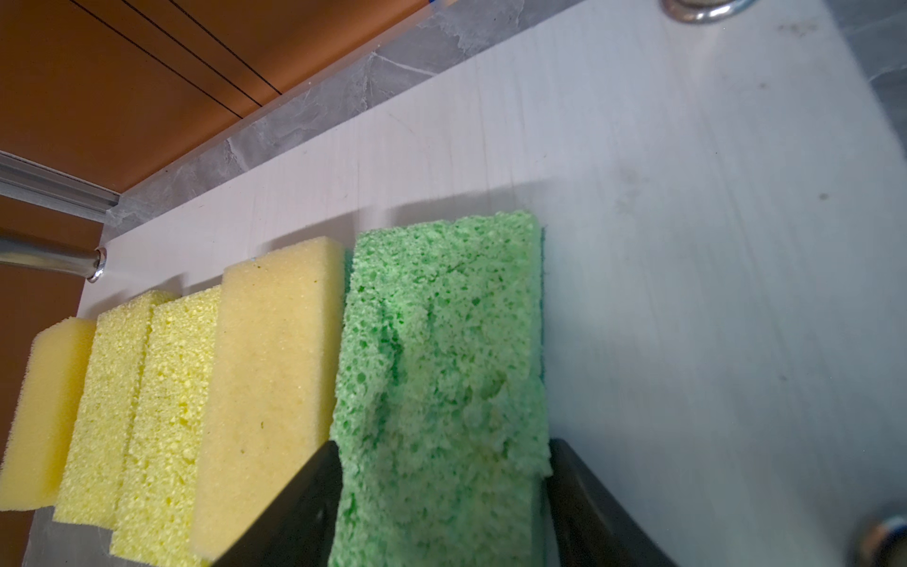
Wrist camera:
[request] To push the yellow sponge seen at <92, 475> away from the green sponge seen at <439, 430>, should I put my hand on the right or left side of the yellow sponge seen at <92, 475>, as seen from the camera? Answer in JSON.
[reply] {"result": "right"}
[request] If you extend the line from the yellow sponge seen at <92, 475> through the green sponge seen at <439, 430> beyond the green sponge seen at <439, 430>, does it keep heading right or left horizontally? Answer in JSON.
[reply] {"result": "right"}
